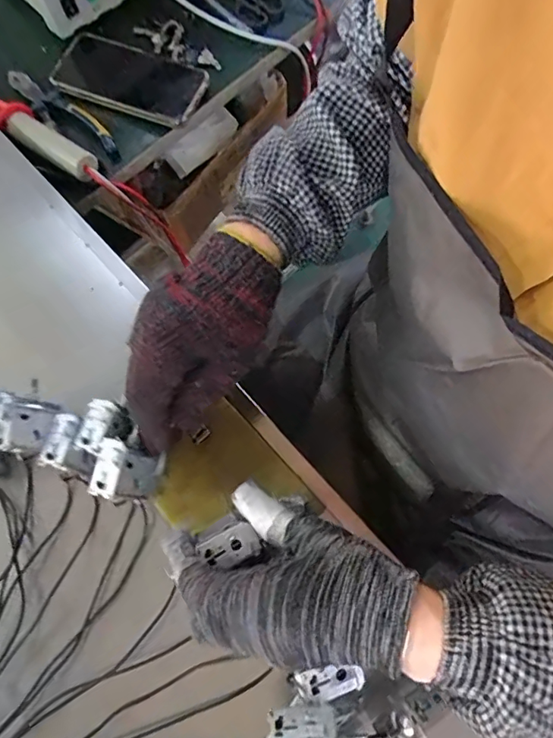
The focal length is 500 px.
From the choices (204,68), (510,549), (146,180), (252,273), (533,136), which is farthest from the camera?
(146,180)

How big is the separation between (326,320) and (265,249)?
184 millimetres

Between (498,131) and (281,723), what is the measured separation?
32.5 cm

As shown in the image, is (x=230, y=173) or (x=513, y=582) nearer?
(x=513, y=582)

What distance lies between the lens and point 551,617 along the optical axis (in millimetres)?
246

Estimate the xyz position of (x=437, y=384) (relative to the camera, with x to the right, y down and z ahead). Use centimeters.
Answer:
(8.9, 0.9, 27.2)

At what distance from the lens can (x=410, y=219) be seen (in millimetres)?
269

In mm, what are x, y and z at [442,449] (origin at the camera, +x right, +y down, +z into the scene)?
(101, 49, 300)

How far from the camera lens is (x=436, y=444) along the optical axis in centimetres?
30.5

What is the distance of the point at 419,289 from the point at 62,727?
1.259ft

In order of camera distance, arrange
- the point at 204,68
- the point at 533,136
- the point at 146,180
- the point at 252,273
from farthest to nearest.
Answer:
the point at 146,180 → the point at 204,68 → the point at 252,273 → the point at 533,136

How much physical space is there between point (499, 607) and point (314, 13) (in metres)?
0.681

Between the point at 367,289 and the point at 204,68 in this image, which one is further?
the point at 204,68

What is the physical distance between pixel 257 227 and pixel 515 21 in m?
0.181

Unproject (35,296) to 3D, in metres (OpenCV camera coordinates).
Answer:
(-0.269, -0.081, 0.588)

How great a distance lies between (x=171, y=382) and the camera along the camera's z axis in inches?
13.30

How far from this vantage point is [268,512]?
0.314 m

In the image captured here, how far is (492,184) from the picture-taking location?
0.228 meters

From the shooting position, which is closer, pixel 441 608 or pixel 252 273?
pixel 441 608

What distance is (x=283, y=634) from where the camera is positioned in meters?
0.260

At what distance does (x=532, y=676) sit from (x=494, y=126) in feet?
0.854

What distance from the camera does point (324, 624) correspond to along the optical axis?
262mm

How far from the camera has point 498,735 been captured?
0.244 m
